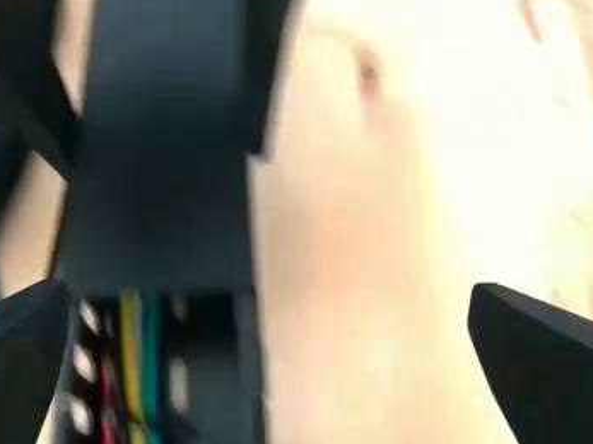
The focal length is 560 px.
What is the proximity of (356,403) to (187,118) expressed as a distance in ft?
0.33

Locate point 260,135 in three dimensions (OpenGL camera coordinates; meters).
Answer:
(-0.011, 0.026, -0.164)

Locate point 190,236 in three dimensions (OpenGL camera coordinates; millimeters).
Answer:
(-29, -4, -150)

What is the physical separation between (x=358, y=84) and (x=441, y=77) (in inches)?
1.26

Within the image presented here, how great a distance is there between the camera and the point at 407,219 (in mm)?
197

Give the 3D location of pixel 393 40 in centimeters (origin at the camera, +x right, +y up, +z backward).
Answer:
(3.8, 7.4, -22.9)

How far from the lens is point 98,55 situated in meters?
0.18

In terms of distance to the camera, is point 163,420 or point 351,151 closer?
point 163,420

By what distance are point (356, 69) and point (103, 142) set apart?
4.22 inches

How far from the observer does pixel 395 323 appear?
18.1cm

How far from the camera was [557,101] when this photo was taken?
0.22 m

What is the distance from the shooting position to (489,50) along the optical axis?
22.7 cm

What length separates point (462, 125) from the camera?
0.21m

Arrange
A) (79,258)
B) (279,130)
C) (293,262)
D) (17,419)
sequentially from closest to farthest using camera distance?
(17,419)
(79,258)
(293,262)
(279,130)

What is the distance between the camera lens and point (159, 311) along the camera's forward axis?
6.53 inches

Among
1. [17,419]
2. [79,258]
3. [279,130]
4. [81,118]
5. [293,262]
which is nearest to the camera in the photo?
[17,419]

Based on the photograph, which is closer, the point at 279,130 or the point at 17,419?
the point at 17,419

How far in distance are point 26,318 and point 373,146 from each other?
15.1 cm

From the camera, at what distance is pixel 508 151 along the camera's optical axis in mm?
208

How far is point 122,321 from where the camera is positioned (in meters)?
0.16

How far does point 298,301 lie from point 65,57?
5.60 inches

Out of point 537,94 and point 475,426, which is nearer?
point 475,426

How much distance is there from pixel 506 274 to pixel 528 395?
100mm
